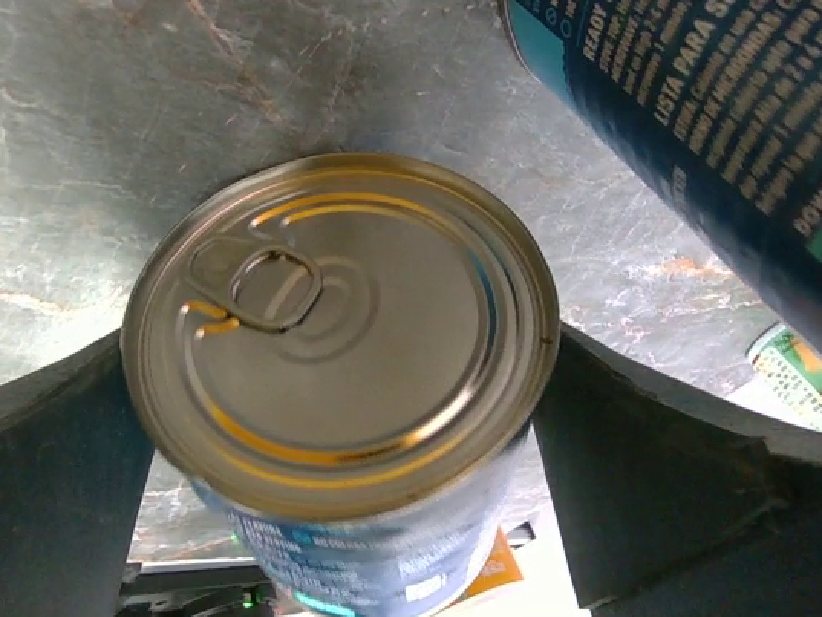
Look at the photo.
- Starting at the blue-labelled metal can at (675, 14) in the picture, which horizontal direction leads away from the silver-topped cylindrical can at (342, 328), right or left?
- right
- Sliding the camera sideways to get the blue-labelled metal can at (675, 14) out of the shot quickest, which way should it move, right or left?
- left
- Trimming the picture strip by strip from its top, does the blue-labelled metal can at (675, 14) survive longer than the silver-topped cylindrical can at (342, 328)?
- no
